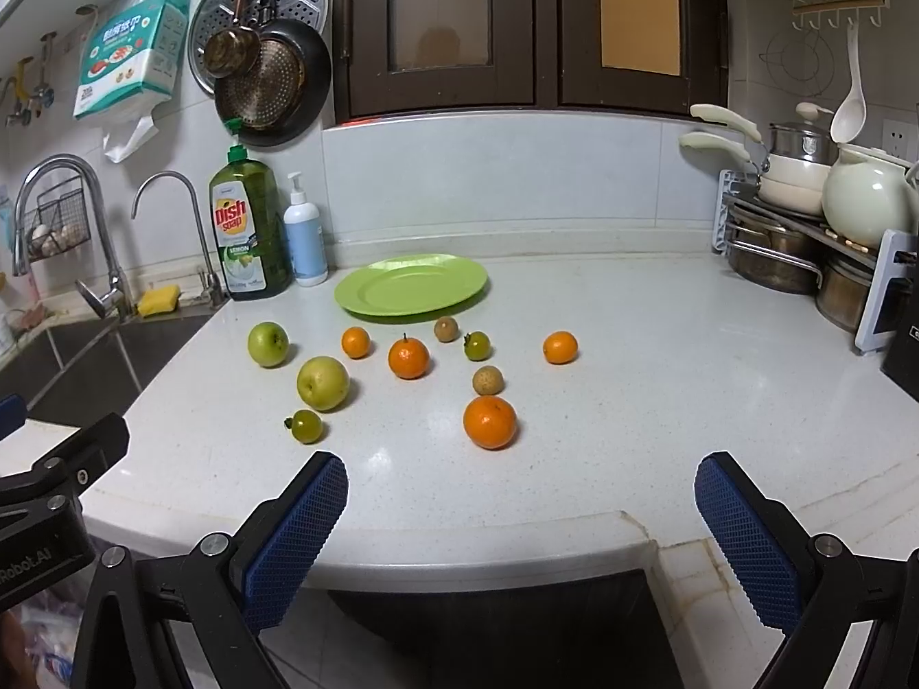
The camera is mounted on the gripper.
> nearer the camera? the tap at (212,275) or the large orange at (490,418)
the large orange
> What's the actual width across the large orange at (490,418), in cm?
around 4.1 centimeters
